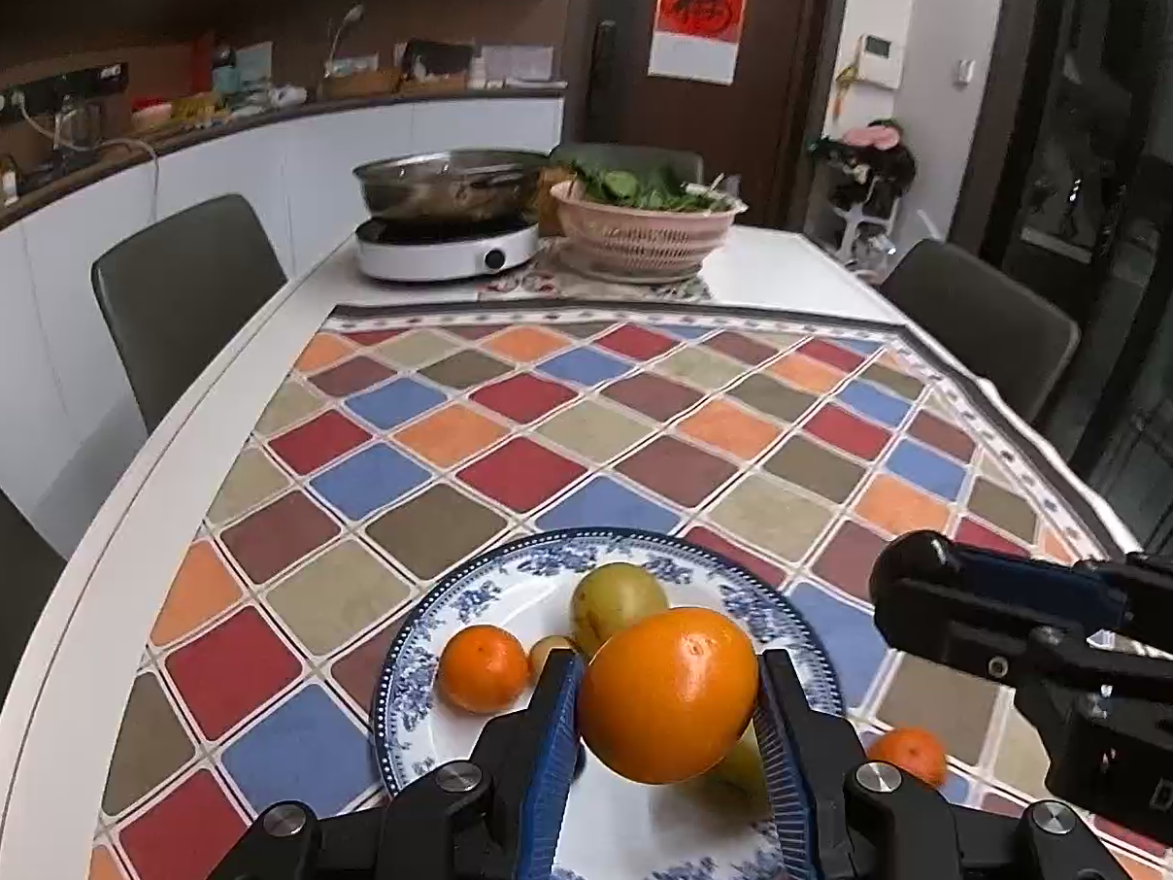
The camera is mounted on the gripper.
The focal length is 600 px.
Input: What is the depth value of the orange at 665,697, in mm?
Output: 102mm
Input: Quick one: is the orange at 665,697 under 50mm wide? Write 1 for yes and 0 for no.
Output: 1
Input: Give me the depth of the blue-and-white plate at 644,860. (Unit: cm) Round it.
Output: 21cm
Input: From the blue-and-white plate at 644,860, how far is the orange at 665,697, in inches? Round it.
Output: 6in
